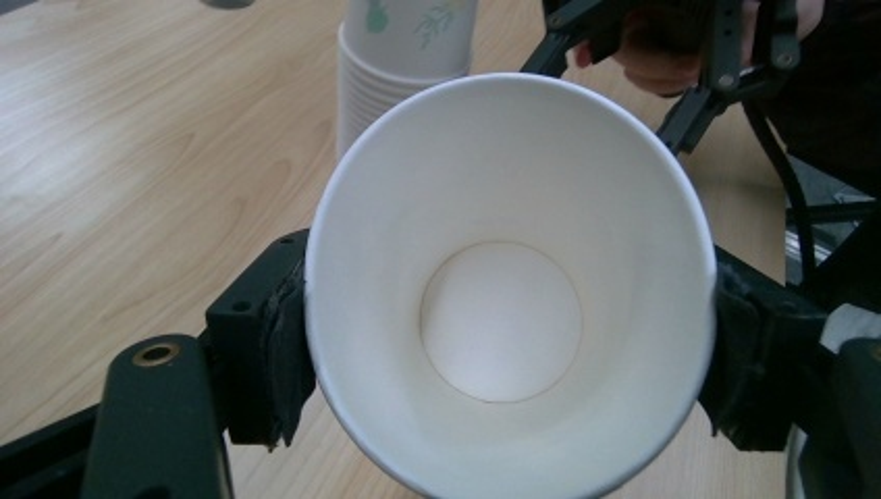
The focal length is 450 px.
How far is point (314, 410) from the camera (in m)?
0.22
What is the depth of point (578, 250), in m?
0.11
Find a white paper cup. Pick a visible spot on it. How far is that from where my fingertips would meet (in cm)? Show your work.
Where the fingertips would meet: at (480, 257), depth ~ 11.2 cm
White paper cup: at (512, 263), depth ~ 12.9 cm
Ahead = object depth - fingertip depth = 12.9 - 11.2 = 1.7 cm
Right of the fingertips ~ 1.1 cm
Down from the fingertips ~ 0.2 cm
Distance = sqrt(ahead**2 + right**2 + down**2) = sqrt(1.7**2 + 1.1**2 + 0.2**2) = 2.0 cm
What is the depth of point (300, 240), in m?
0.09
